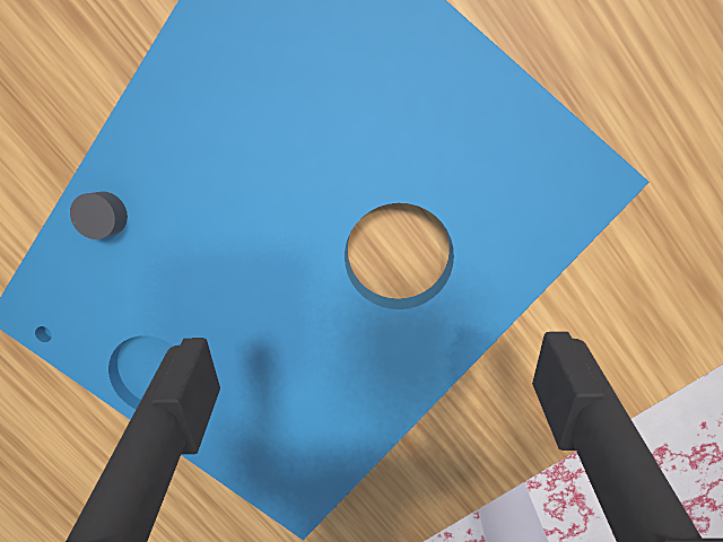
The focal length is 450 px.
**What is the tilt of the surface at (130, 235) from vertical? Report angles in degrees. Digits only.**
90

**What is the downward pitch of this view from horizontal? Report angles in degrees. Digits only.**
75

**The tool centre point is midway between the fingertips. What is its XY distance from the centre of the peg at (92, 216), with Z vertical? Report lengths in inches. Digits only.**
4

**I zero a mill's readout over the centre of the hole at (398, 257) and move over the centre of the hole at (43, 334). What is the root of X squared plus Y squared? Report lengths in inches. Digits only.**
6

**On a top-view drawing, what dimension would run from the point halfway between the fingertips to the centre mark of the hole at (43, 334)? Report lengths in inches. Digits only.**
6

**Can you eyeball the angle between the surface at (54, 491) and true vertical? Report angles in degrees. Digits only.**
90

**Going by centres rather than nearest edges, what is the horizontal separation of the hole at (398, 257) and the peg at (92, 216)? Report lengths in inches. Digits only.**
5

